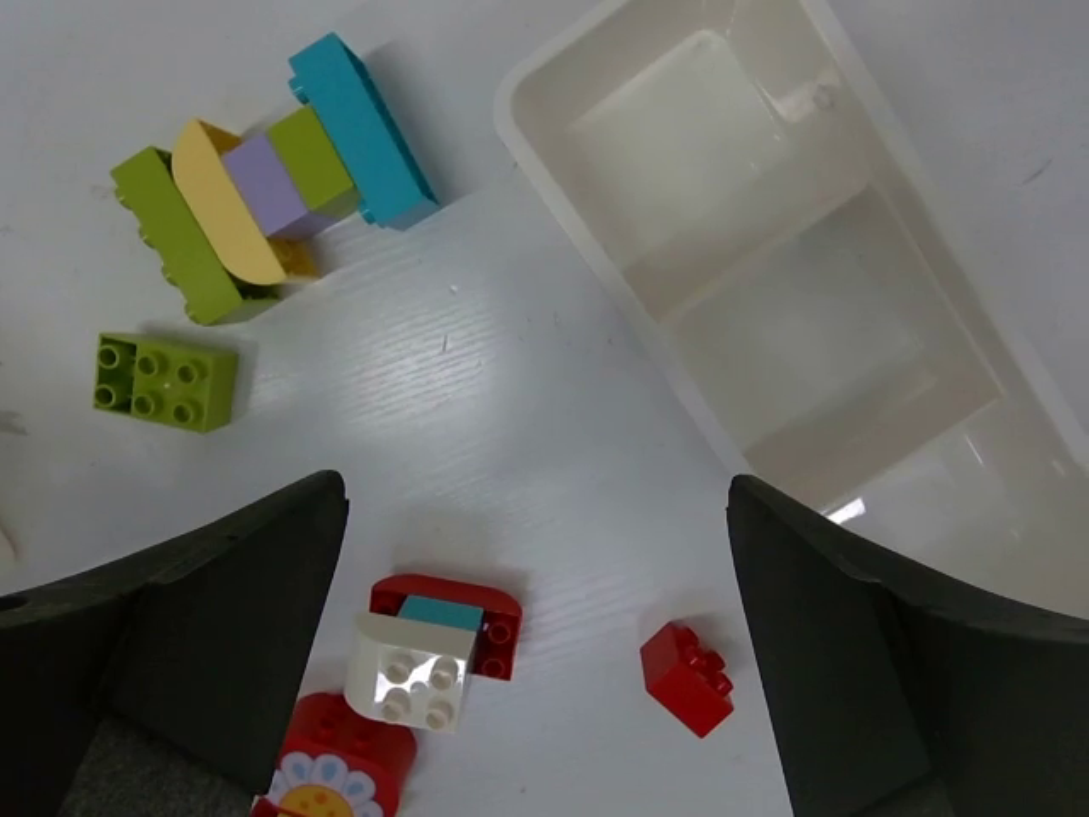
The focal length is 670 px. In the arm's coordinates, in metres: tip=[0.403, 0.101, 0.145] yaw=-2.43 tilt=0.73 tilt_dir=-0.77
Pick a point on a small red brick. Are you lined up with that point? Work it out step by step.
Small red brick: pixel (688, 676)
Spot straight below the gripper: (572, 404)
Error right in the picture ≈ 0.047 m
Error up in the picture ≈ -0.104 m
Picture right, in the arm's axes = (cos(yaw), sin(yaw)) = (cos(-2.43), sin(-2.43)) = (-0.757, -0.653)
Picture up, in the arm's axes = (-sin(yaw), cos(yaw)) = (0.653, -0.757)
Move = error right × picture right + error up × picture up = 0.047 × (-0.757, -0.653) + (-0.104) × (0.653, -0.757) = (-0.103, 0.048) m
New position = tip + move = (0.403, 0.101) + (-0.103, 0.048) = (0.300, 0.149) m
Distance to move = √((-0.103)² + 0.048²) = 0.114 m
Lined up (within 0.02 m)? 0.114 ≥ 0.02, so no
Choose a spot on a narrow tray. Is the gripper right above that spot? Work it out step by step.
Narrow tray: pixel (800, 256)
Spot straight below the gripper: (572, 404)
Error right in the picture ≈ 0.088 m
Error up in the picture ≈ 0.059 m
Picture right, in the arm's axes = (cos(yaw), sin(yaw)) = (cos(-2.43), sin(-2.43)) = (-0.757, -0.653)
Picture up, in the arm's axes = (-sin(yaw), cos(yaw)) = (0.653, -0.757)
Move = error right × picture right + error up × picture up = 0.088 × (-0.757, -0.653) + 0.059 × (0.653, -0.757) = (-0.028, -0.102) m
New position = tip + move = (0.403, 0.101) + (-0.028, -0.102) = (0.375, -0.001) m
Distance to move = √((-0.028)² + (-0.102)²) = 0.106 m
Lined up (within 0.02 m)? 0.106 ≥ 0.02, so no
